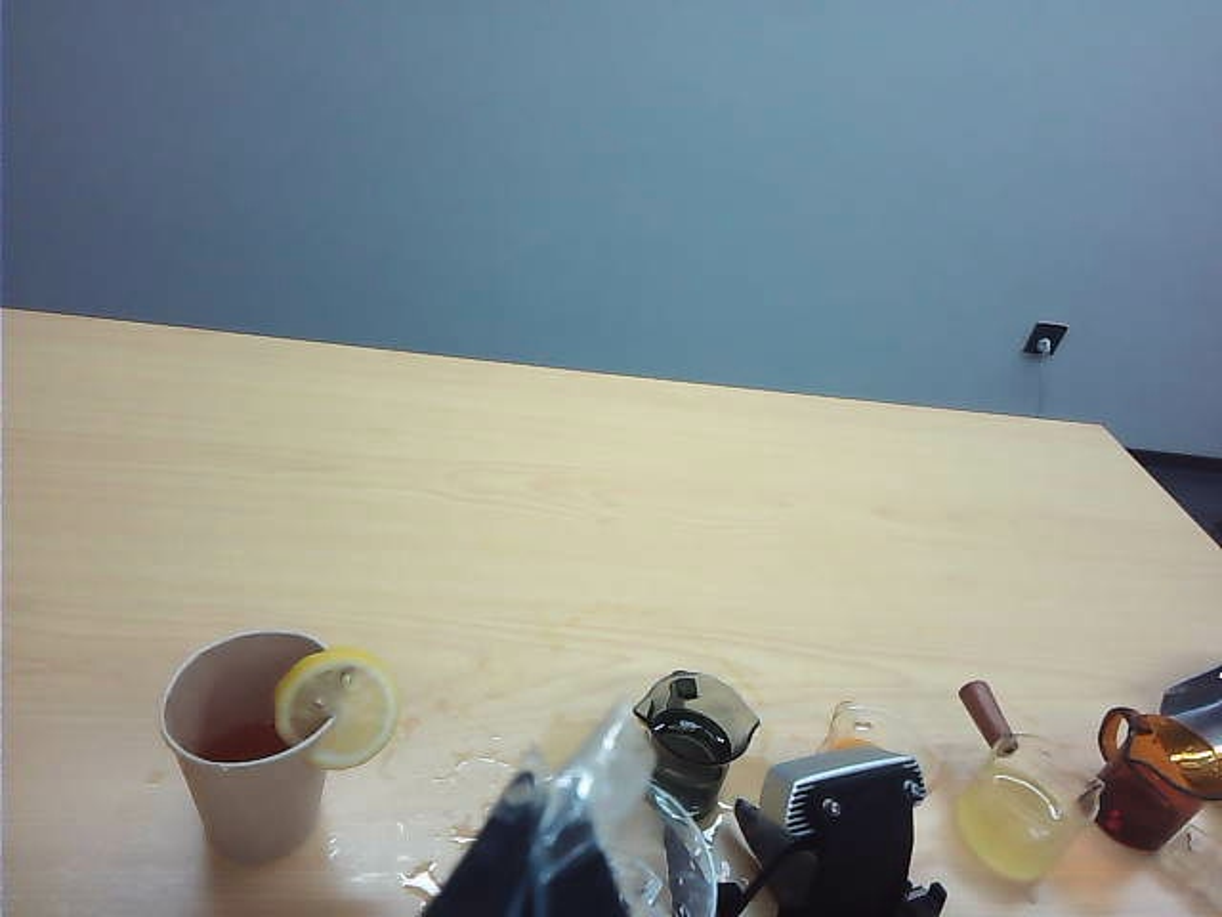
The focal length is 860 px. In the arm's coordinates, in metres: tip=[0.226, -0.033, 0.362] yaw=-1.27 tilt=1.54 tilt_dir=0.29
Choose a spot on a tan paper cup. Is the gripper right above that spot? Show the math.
Tan paper cup: pixel (256, 801)
Spot straight below the gripper: below the picture
Gap right in the picture ≈ -0.116 m
Gap up in the picture ≈ 0.184 m
Picture right, in the arm's axes = (cos(yaw), sin(yaw)) = (cos(-1.27), sin(-1.27)) = (0.296, -0.955)
Picture up, in the arm's axes = (-sin(yaw), cos(yaw)) = (0.955, 0.296)
Move = gap right × picture right + gap up × picture up = -0.116 × (0.296, -0.955) + 0.184 × (0.955, 0.296) = (0.141, 0.165) m
Goal = tip + move = (0.226, -0.033) + (0.141, 0.165) = (0.367, 0.132) m
Distance to move = √(0.141² + 0.165²) = 0.217 m
Lined up (within 0.02 m)? 0.217 ≥ 0.02, so no
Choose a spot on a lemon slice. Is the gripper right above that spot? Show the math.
Lemon slice: pixel (340, 682)
Spot straight below the gripper: below the picture
Gap right in the picture ≈ -0.088 m
Gap up in the picture ≈ 0.215 m
Picture right, in the arm's axes = (cos(yaw), sin(yaw)) = (cos(-1.27), sin(-1.27)) = (0.296, -0.955)
Picture up, in the arm's axes = (-sin(yaw), cos(yaw)) = (0.955, 0.296)
Move = gap right × picture right + gap up × picture up = -0.088 × (0.296, -0.955) + 0.215 × (0.955, 0.296) = (0.179, 0.148) m
Goal = tip + move = (0.226, -0.033) + (0.179, 0.148) = (0.405, 0.115) m
Distance to move = √(0.179² + 0.148²) = 0.232 m
Lined up (within 0.02 m)? 0.232 ≥ 0.02, so no
